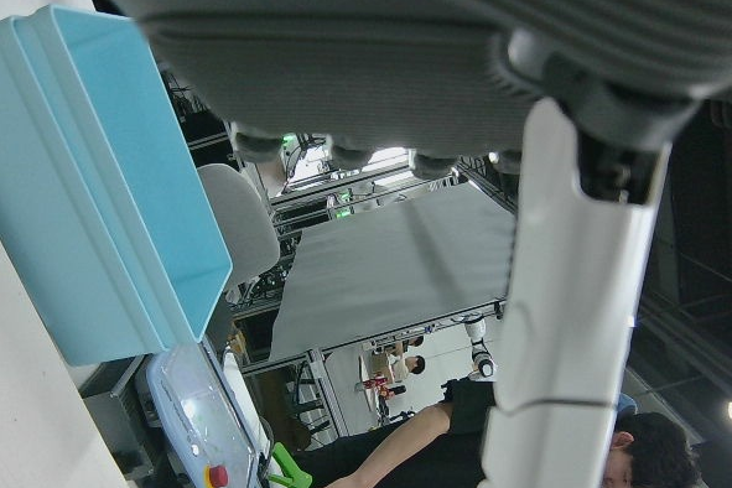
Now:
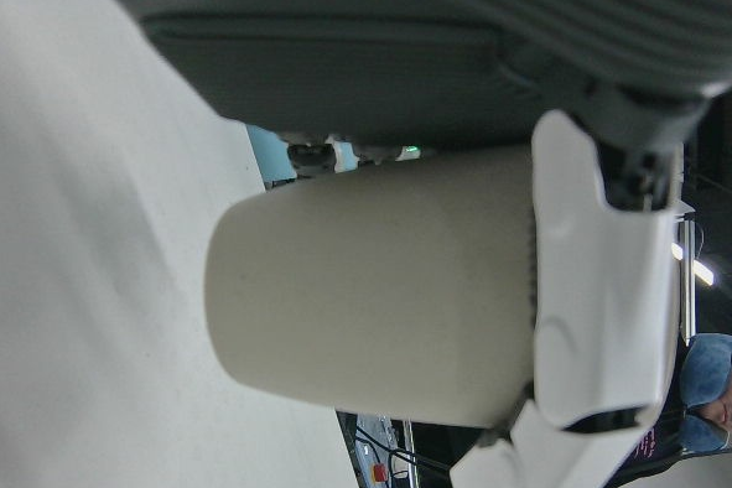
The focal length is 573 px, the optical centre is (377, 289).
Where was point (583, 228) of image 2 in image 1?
moved
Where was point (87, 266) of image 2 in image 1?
out of view
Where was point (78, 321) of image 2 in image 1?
out of view
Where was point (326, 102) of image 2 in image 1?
on the gripper
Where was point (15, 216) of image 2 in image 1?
out of view
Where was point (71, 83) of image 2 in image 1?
out of view
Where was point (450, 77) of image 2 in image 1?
on the gripper
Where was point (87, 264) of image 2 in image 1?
out of view
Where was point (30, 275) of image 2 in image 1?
out of view
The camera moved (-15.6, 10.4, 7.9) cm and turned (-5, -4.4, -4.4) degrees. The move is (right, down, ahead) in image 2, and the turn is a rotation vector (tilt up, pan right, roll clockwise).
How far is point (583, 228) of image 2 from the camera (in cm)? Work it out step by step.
In image 1: it moved, so can't triangulate
Estimated depth ≈ 7.6 cm
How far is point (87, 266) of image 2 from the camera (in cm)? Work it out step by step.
In image 1: out of view, so can't triangulate
Estimated depth ≈ 23.9 cm
